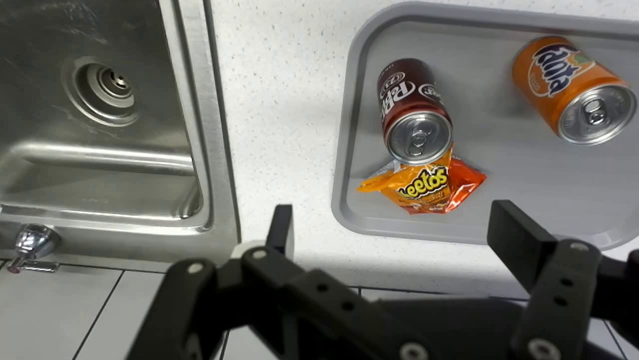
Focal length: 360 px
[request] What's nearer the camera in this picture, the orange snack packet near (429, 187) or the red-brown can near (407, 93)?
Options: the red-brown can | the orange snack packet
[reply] the red-brown can
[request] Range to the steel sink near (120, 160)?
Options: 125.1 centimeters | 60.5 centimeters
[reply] 60.5 centimeters
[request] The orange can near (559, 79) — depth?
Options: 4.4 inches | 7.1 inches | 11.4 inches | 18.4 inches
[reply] 11.4 inches
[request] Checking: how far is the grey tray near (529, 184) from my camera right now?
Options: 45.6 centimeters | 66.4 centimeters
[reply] 45.6 centimeters
